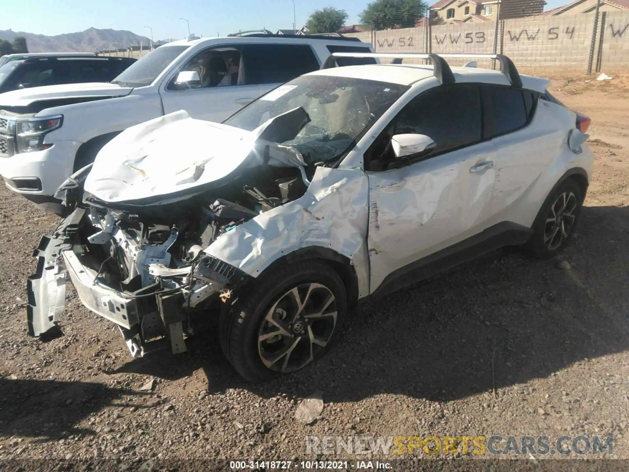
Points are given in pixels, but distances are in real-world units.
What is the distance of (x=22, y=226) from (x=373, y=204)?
185 inches

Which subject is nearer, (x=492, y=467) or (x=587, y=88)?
(x=492, y=467)

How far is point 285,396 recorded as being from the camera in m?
2.89

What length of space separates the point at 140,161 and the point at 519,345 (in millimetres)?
2996

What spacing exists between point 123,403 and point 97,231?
131 centimetres

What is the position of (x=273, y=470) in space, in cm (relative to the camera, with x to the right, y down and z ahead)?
(-21, 118, 240)

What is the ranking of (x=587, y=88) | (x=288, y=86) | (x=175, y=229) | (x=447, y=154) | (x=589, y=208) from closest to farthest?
(x=175, y=229) → (x=447, y=154) → (x=288, y=86) → (x=589, y=208) → (x=587, y=88)

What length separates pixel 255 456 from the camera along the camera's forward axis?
2.47 metres

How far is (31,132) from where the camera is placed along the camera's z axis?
5199 millimetres

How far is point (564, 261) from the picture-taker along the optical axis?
14.8 feet

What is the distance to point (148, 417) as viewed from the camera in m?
2.70

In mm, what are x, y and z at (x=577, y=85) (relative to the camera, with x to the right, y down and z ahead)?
(9673, -5544, 17438)

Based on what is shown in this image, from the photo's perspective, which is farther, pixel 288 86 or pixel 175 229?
pixel 288 86

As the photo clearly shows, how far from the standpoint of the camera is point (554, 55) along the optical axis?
19656 millimetres

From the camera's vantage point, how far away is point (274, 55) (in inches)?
273

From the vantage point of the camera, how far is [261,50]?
22.4ft

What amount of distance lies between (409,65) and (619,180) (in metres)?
4.64

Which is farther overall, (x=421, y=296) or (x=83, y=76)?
(x=83, y=76)

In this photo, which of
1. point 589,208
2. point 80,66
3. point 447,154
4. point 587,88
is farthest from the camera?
point 587,88

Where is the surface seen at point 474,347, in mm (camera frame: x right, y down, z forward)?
(1119, 784, 3324)

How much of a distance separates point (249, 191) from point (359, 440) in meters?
1.61

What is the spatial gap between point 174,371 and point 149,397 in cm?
27

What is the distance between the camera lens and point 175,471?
93.0 inches
